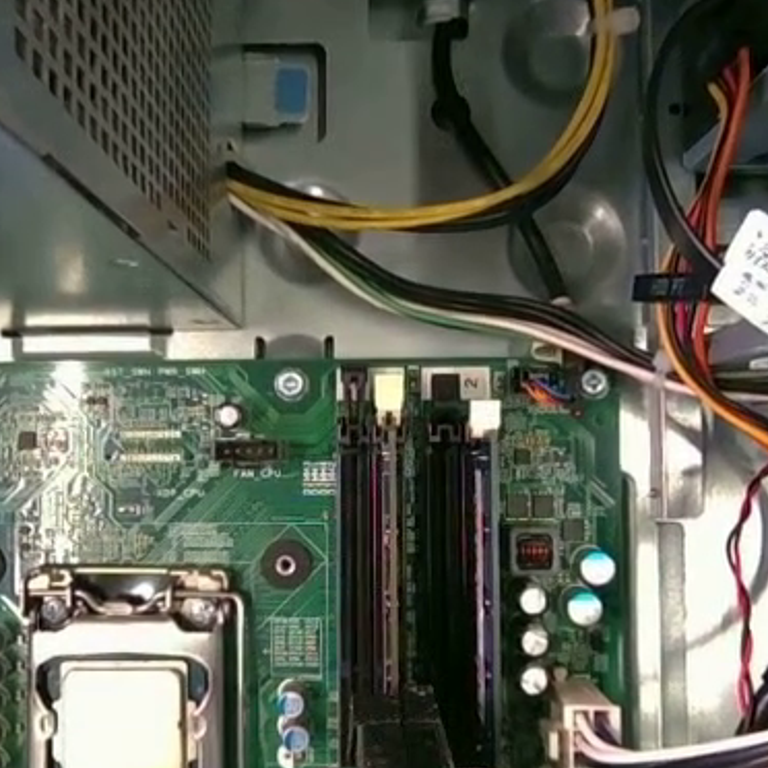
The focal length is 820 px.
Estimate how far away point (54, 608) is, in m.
0.194
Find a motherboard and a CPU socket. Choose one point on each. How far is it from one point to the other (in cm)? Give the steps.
Motherboard: pixel (15, 603), depth ~ 19.6 cm
CPU socket: pixel (135, 702), depth ~ 18.9 cm
Gap in the image plane ~ 3.7 cm
Depth gap = 19.6 - 18.9 = 0.7 cm
Distance = sqrt(gap in the image plane**2 + depth gap**2) = sqrt(3.7**2 + 0.7**2) = 3.8 cm
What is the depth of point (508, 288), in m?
0.203
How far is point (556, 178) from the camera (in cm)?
17.1
